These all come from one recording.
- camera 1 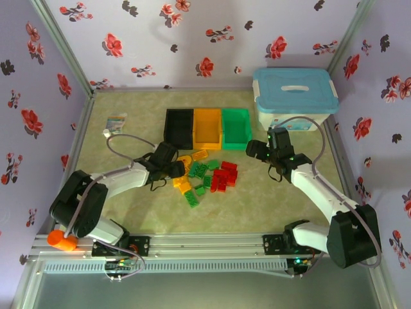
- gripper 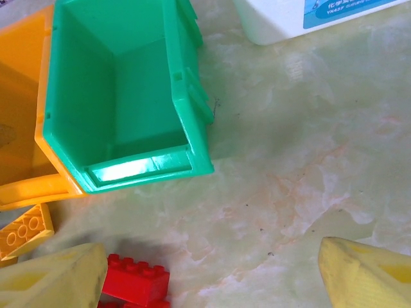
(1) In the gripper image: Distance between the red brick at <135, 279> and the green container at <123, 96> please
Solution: 18.7 centimeters
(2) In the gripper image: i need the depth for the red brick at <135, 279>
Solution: 19.3 centimeters
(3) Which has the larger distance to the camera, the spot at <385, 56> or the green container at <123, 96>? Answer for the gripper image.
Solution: the green container at <123, 96>
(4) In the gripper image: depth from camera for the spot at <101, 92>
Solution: 25.7 centimeters
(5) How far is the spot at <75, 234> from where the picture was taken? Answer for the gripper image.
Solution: 25.9 centimeters
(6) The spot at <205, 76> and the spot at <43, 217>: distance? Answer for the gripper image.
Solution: 21.6 centimeters
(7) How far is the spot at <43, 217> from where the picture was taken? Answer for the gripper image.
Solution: 24.9 centimeters
